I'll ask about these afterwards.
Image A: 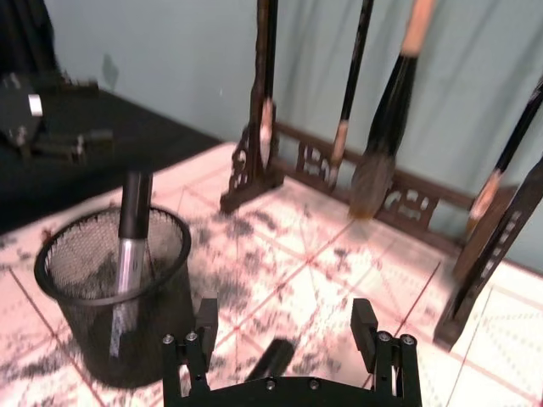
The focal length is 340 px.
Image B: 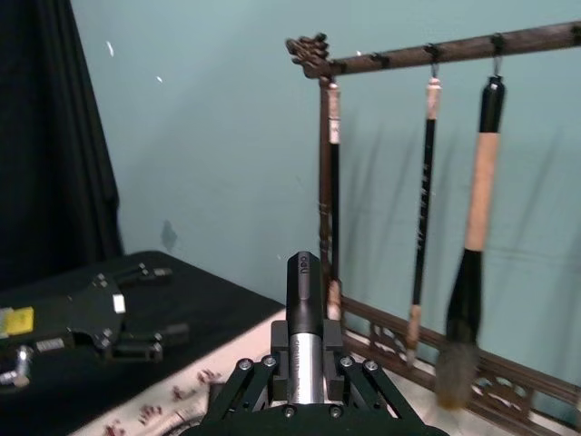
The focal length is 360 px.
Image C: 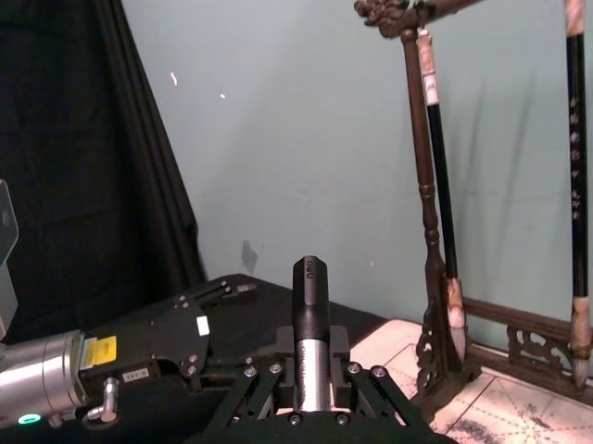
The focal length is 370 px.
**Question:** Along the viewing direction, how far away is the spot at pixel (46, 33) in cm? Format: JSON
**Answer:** {"estimate_cm": 76.6}

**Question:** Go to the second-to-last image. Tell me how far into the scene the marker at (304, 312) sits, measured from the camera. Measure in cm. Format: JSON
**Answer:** {"estimate_cm": 15.9}

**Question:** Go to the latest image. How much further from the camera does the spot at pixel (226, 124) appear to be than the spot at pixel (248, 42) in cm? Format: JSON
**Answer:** {"estimate_cm": 11.8}

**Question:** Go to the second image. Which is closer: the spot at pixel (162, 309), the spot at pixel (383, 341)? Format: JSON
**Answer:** {"estimate": "spot at pixel (383, 341)"}

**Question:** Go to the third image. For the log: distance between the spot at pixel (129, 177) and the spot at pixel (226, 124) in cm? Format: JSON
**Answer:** {"estimate_cm": 33.1}

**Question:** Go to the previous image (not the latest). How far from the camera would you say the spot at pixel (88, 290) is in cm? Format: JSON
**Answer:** {"estimate_cm": 34.1}

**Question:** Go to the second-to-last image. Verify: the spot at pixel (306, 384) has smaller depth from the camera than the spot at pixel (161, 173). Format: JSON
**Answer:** {"estimate": true}

